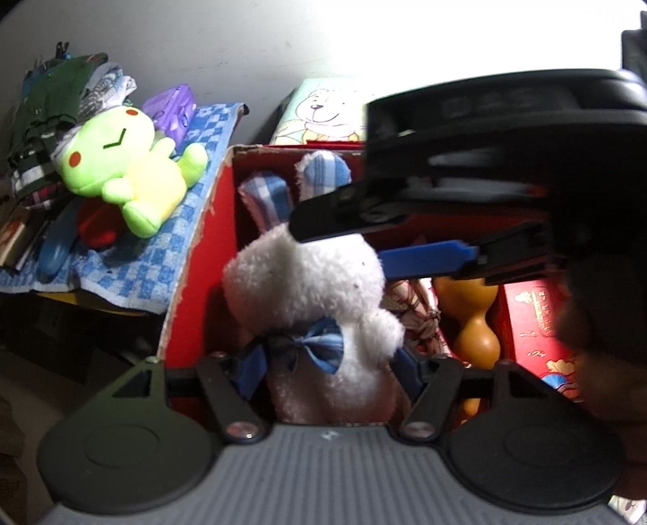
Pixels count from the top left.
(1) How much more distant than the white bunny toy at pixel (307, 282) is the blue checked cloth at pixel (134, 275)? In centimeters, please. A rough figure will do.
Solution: 17 centimetres.
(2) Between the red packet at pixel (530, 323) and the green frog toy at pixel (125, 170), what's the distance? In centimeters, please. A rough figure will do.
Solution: 42 centimetres.
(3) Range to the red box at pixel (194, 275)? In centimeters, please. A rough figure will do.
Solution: 13 centimetres.
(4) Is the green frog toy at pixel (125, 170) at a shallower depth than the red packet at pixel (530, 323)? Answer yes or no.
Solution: No.
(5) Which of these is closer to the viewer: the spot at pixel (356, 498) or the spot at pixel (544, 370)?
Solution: The spot at pixel (356, 498).
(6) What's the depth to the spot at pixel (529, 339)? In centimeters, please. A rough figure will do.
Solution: 19 centimetres.
